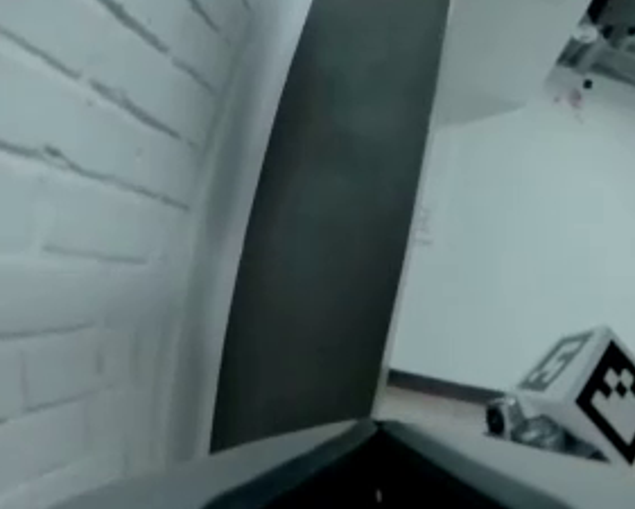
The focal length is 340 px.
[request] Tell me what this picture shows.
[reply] A tilted view of a white brick wall, a tall dark grey panel with a pale frame, a pale wall, and a white cube with black-and-white square markers at the lower right.
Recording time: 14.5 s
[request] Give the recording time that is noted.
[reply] 14.5 s
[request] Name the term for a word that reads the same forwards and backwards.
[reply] A palindrome
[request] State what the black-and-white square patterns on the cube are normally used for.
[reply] They are normally used to let a camera track an object's position and orientation.
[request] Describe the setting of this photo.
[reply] It is an indoor space with a white-painted brick wall on the left and a plain pale wall on the right.
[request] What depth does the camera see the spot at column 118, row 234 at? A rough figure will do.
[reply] roughly 11 in
